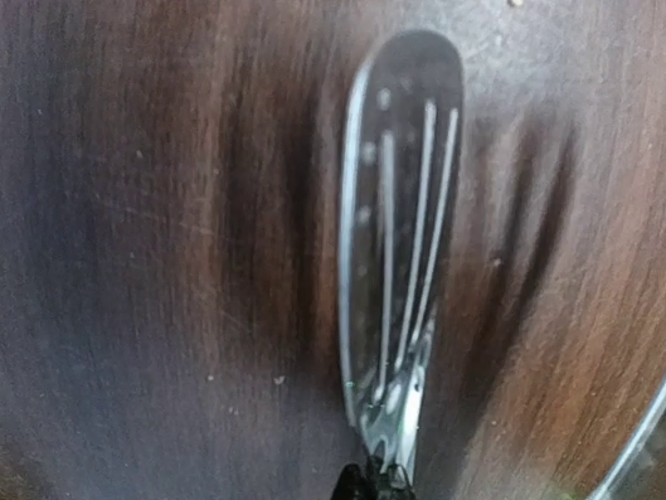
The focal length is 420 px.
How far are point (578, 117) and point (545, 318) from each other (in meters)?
0.050

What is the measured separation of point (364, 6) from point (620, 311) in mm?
102

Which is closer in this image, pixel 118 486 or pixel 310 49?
pixel 310 49

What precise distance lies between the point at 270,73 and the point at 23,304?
0.264ft

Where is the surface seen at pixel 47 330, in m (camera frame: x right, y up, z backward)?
(-0.072, -0.019, -0.089)

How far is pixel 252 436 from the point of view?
0.342 ft

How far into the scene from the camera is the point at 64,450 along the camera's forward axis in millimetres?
104

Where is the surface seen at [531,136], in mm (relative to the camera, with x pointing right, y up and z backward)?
(42, 24, -81)

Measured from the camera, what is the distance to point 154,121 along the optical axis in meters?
0.075

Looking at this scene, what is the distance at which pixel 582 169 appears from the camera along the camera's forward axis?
0.275 ft

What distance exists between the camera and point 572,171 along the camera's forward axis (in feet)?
0.276

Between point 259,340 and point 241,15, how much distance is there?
0.068 meters

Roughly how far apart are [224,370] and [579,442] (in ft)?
0.393

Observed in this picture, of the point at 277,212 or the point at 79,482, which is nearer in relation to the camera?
the point at 277,212

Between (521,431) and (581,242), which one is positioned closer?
(581,242)

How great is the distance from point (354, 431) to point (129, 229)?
7.5 cm

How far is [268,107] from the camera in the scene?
0.076 metres

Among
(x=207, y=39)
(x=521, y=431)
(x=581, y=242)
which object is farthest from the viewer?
(x=521, y=431)

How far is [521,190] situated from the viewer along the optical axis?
8.5 cm

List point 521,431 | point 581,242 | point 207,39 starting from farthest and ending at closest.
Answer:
point 521,431
point 581,242
point 207,39

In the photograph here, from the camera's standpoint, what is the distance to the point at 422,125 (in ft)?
0.259

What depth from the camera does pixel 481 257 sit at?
90mm

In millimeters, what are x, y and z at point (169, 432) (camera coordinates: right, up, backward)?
(-45, -49, -102)
